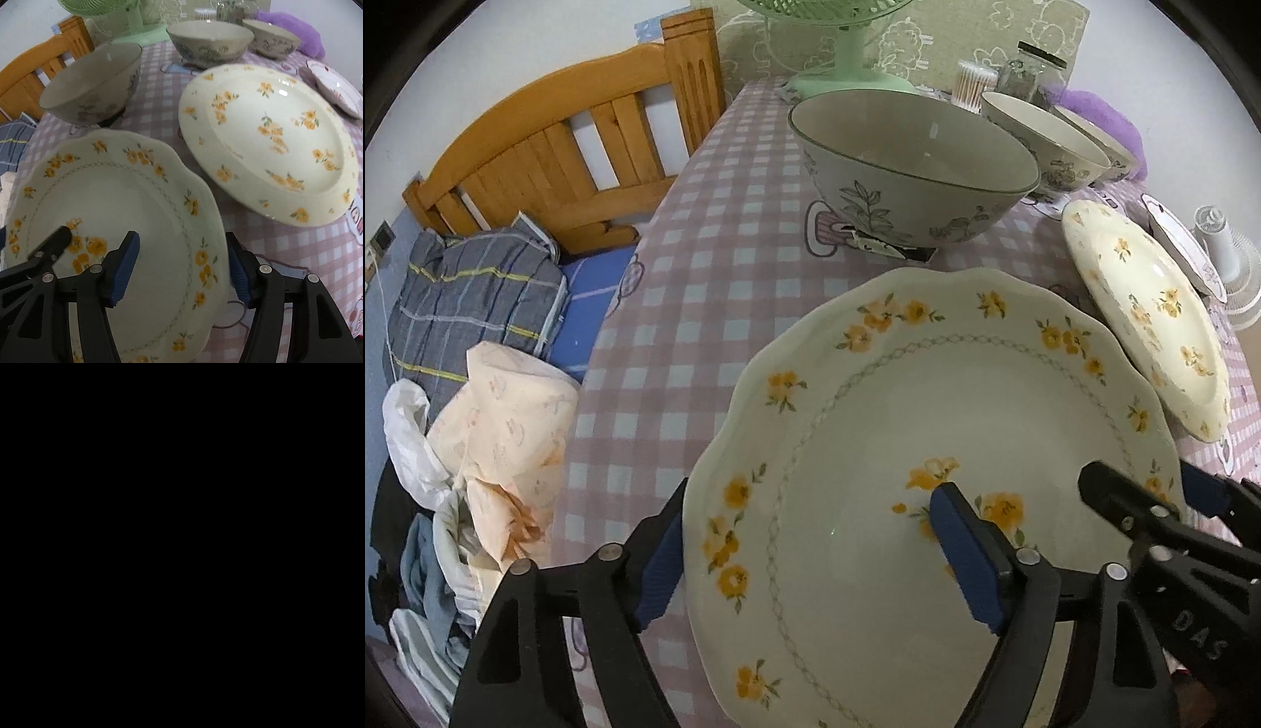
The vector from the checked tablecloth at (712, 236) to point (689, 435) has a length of 12 centimeters.
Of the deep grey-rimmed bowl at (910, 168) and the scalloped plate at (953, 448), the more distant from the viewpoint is the deep grey-rimmed bowl.
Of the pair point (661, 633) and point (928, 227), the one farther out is point (928, 227).
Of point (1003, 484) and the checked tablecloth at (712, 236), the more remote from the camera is the checked tablecloth at (712, 236).
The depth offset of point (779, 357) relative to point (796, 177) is -10 centimeters.
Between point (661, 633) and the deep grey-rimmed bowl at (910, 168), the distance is 27 centimeters.
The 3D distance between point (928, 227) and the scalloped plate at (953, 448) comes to 9 centimeters.
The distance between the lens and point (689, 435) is 14 centimeters.
